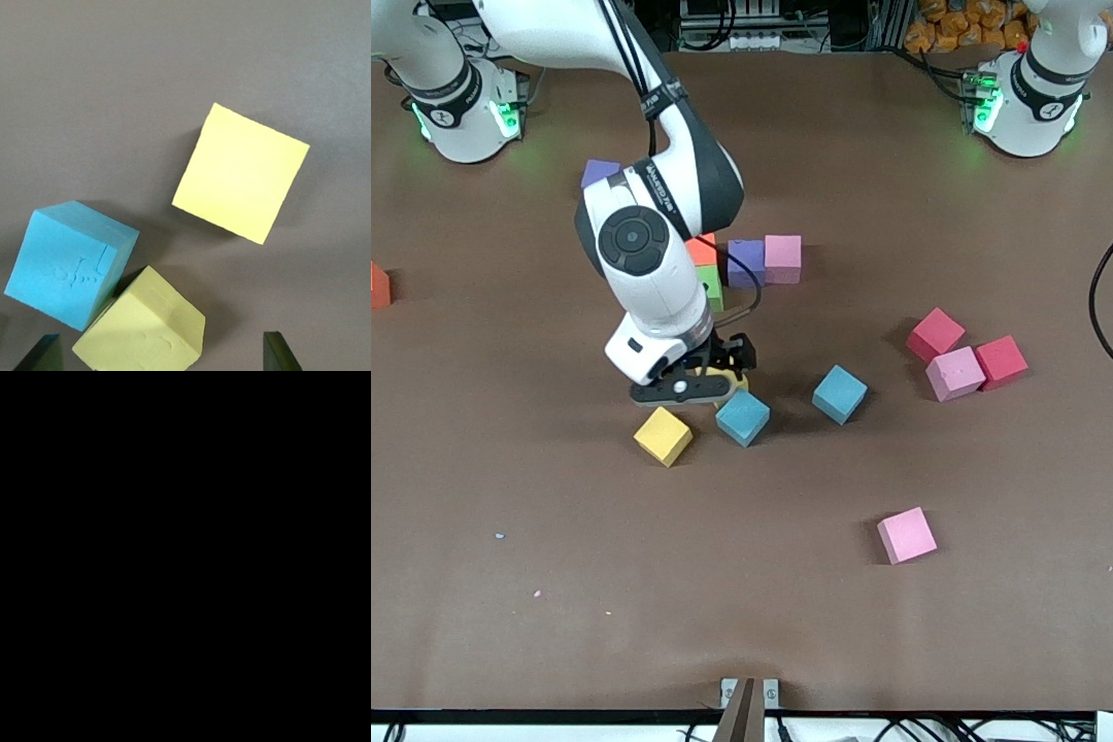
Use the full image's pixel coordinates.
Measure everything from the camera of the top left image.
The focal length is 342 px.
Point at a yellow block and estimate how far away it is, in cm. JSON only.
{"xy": [142, 340], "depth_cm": 21.7}
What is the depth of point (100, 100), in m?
0.257
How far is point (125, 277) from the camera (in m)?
0.274
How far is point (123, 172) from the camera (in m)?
0.263
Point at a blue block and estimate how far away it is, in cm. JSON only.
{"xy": [71, 266], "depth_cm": 21.6}
